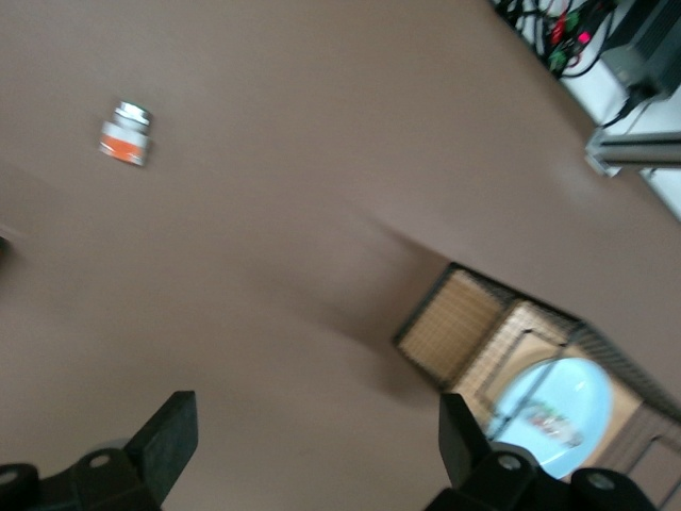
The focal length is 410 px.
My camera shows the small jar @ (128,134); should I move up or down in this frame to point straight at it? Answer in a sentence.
Shift up.
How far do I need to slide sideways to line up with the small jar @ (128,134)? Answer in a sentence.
It's 232 mm left.
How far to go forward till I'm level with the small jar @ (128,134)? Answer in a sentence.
I'd say 310 mm.
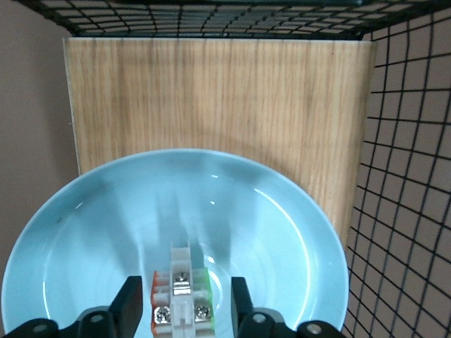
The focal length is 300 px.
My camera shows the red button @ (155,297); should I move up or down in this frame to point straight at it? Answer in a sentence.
Shift up.
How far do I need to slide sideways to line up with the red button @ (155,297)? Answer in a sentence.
It's 14 mm left.
